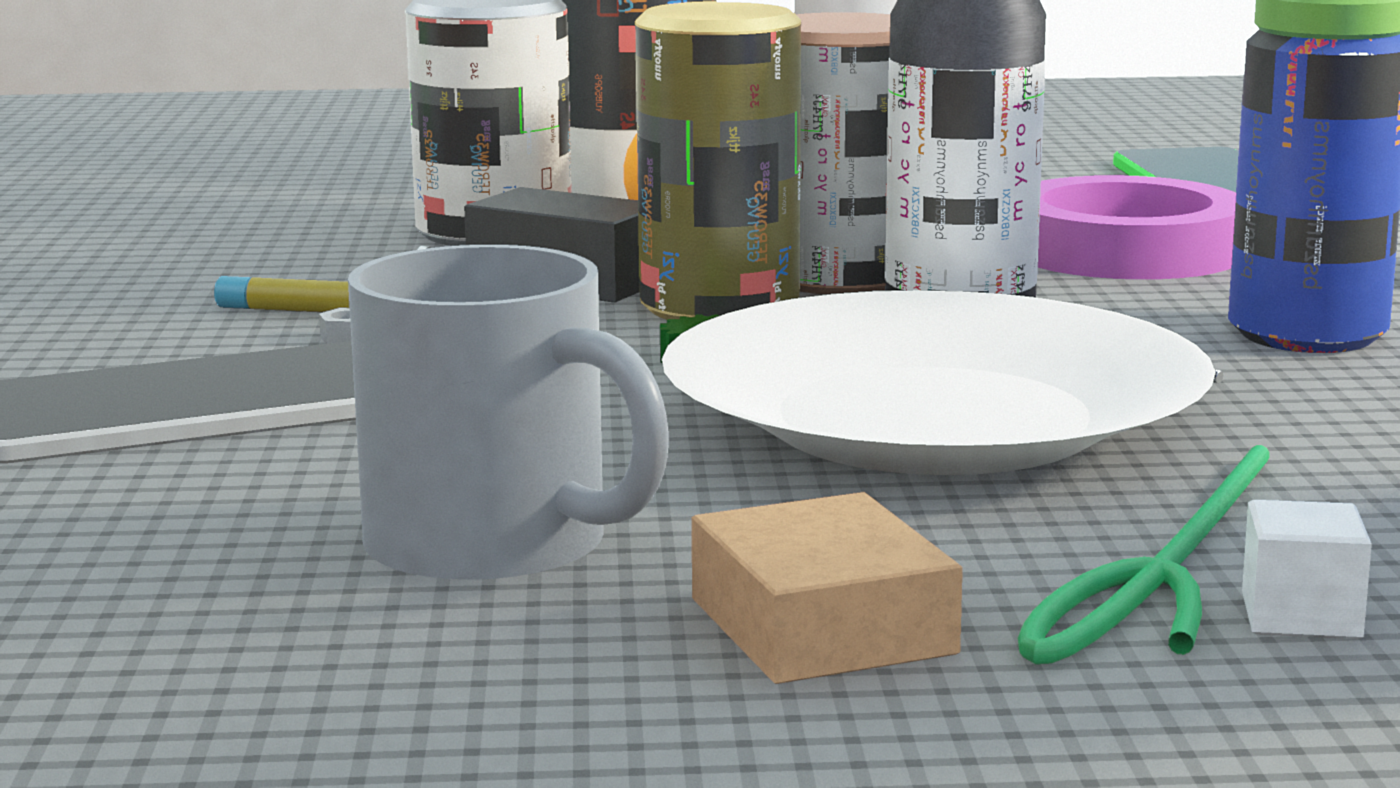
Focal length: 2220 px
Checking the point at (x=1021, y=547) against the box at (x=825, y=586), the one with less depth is the box at (x=825, y=586).
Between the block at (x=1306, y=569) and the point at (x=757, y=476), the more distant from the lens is the point at (x=757, y=476).
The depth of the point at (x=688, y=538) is sixty-six centimetres.
